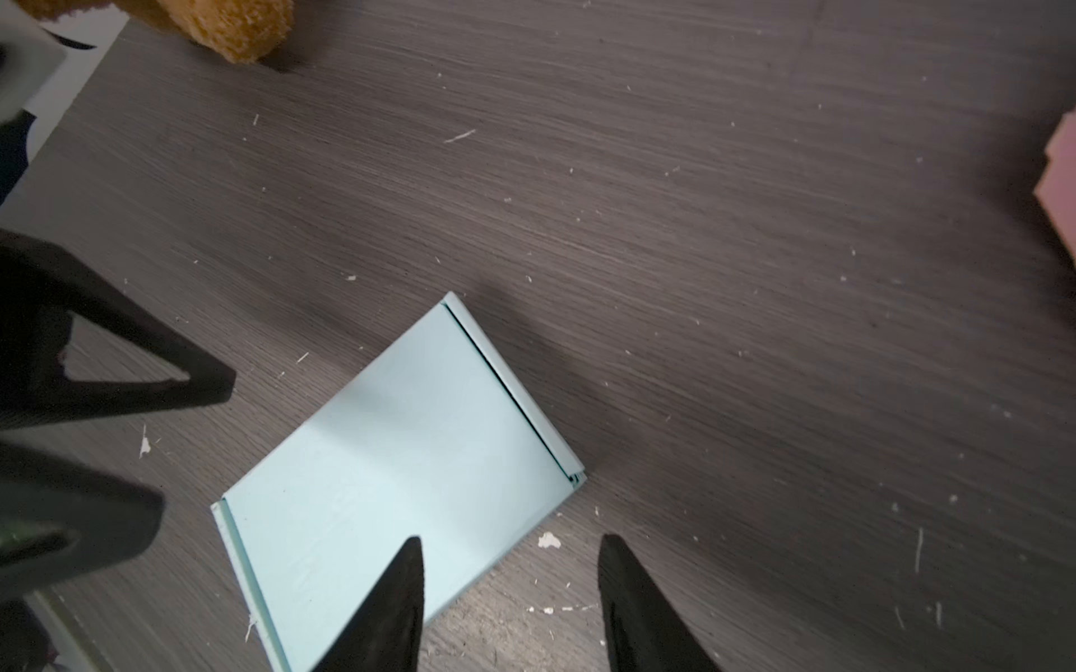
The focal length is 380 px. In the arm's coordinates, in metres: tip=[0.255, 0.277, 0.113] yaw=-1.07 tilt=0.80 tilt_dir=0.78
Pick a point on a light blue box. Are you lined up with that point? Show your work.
Light blue box: pixel (431, 453)
Where the gripper would land if it went straight down: (549, 519)
Gap right in the picture ≈ -0.052 m
Gap up in the picture ≈ 0.024 m
Picture right, in the arm's axes = (cos(yaw), sin(yaw)) = (cos(-1.07), sin(-1.07)) = (0.480, -0.877)
Picture up, in the arm's axes = (-sin(yaw), cos(yaw)) = (0.877, 0.480)
Move = gap right × picture right + gap up × picture up = -0.052 × (0.480, -0.877) + 0.024 × (0.877, 0.480) = (-0.004, 0.057) m
Goal = tip + move = (0.255, 0.277) + (-0.004, 0.057) = (0.251, 0.334) m
Distance to move = √((-0.004)² + 0.057²) = 0.057 m
Lined up (within 0.02 m)? 0.057 ≥ 0.02, so no
